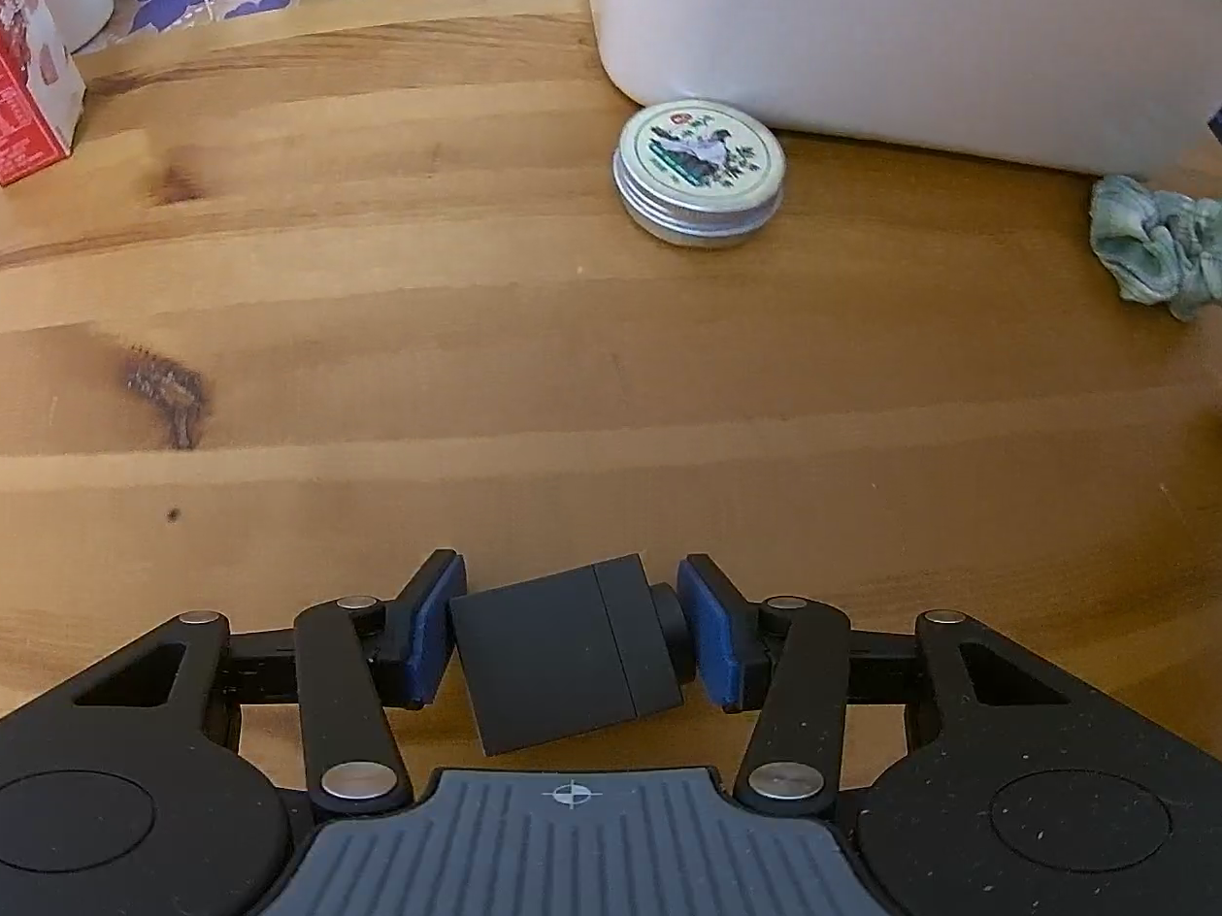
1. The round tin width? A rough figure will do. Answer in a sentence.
The true width of the round tin is 5 cm.
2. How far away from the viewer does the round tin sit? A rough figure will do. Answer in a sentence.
The estimated depth of the round tin from the camera is 21 cm.
